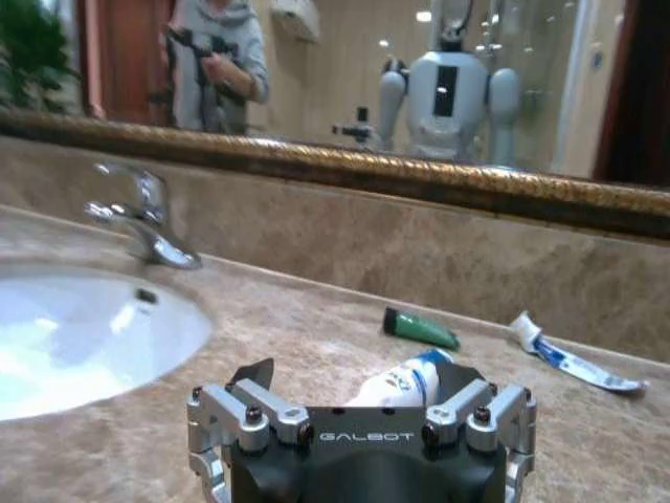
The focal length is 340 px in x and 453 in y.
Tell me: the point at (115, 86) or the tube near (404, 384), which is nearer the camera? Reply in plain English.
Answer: Looking at the point at (115, 86) and the tube near (404, 384), the camera sits closer to the tube near (404, 384).
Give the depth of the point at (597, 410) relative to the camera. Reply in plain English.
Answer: Relative to the camera, the point at (597, 410) sits at a depth of 35.9 cm.
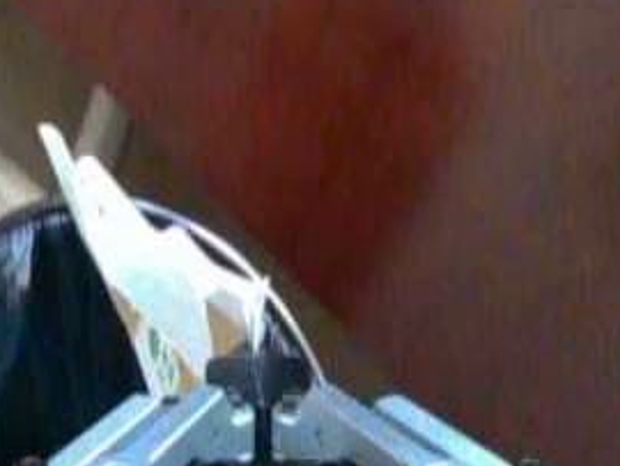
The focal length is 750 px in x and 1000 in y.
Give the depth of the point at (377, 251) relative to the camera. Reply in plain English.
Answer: Relative to the camera, the point at (377, 251) sits at a depth of 57.7 cm.
